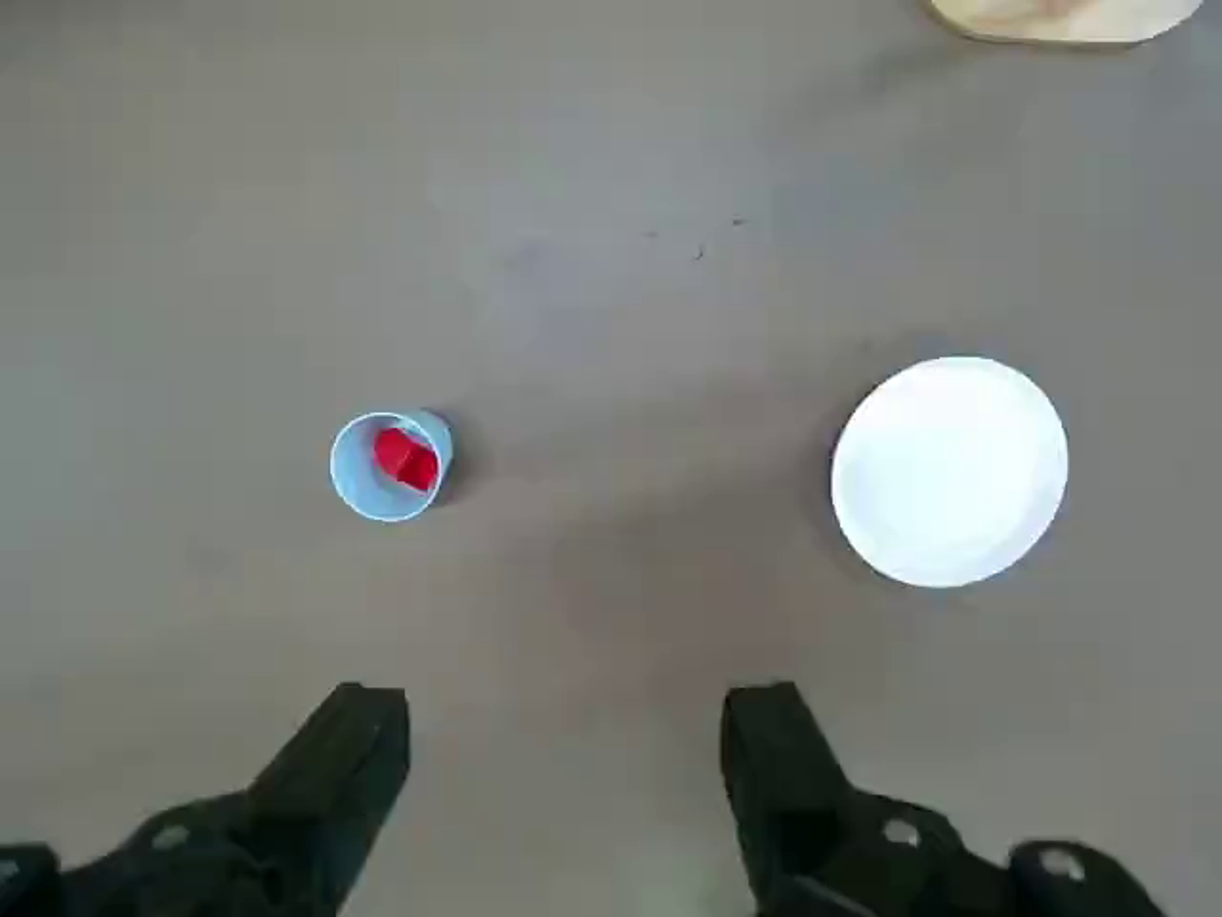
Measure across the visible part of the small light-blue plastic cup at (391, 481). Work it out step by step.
Physical size ~ 7.8 cm
Edges: (391, 413), (391, 522)
Size in the image = 522 - 413 = 109 px
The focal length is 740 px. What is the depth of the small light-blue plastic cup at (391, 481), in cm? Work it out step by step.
Depth = focal length * physical size / size in the image = 740 * 7.8 / 109 = 53.0 cm
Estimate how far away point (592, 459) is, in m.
0.587
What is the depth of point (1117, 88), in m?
0.527
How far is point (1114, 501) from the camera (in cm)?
59.4
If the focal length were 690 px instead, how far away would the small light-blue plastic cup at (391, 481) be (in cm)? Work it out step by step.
Depth = focal length * physical size / size in the image = 690 * 7.8 / 109 = 49.4 cm
